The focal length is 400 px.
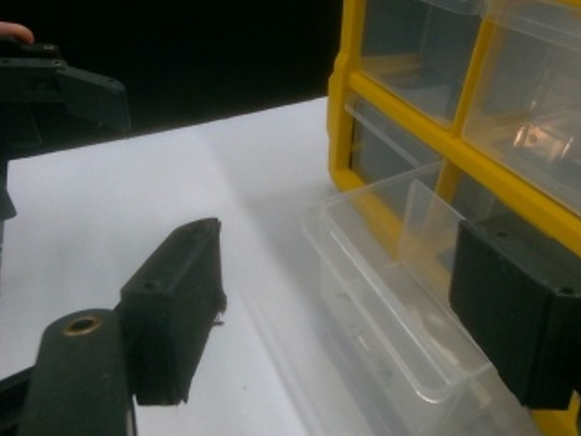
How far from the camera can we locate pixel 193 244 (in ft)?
0.28

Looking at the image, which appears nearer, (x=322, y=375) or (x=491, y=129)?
(x=491, y=129)

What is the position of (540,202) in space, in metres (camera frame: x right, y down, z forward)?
(0.127, -0.008, 0.196)

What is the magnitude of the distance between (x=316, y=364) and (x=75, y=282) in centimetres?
19.9

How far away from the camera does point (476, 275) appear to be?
0.09 m

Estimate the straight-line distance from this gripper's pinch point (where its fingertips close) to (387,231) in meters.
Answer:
0.17

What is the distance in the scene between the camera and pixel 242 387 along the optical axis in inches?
9.76

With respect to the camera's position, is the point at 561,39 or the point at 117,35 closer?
the point at 561,39

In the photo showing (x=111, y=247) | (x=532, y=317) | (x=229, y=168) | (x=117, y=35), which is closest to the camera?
(x=532, y=317)

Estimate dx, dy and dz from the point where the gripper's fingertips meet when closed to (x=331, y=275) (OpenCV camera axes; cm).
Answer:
(1.4, 2.9, 13.3)

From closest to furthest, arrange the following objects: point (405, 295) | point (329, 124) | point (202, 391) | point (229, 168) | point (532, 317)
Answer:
point (532, 317) < point (202, 391) < point (405, 295) < point (329, 124) < point (229, 168)

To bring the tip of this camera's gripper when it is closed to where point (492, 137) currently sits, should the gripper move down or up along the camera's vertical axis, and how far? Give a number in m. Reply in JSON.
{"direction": "up", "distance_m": 0.052}

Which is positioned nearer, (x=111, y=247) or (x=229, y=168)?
(x=111, y=247)

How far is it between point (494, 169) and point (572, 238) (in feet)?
0.18

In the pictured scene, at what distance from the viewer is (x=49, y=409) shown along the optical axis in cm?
4.9

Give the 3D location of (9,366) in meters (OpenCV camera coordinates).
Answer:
(-0.183, 0.097, 0.261)

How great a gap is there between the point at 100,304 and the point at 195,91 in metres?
0.84

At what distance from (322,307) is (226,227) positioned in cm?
12.0

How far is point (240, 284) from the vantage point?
310 mm

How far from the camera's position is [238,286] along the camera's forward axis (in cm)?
30.9

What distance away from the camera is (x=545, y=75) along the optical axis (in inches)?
7.30

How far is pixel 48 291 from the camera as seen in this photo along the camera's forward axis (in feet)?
1.01

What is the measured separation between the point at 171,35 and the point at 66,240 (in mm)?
740

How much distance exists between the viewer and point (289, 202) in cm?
38.5

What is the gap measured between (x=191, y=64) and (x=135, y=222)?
0.74 meters

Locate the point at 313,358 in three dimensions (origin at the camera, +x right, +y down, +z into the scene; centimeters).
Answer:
(1.5, 9.4, 26.2)

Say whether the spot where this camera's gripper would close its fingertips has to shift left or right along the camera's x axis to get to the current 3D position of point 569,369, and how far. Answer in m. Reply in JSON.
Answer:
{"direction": "right", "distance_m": 0.039}
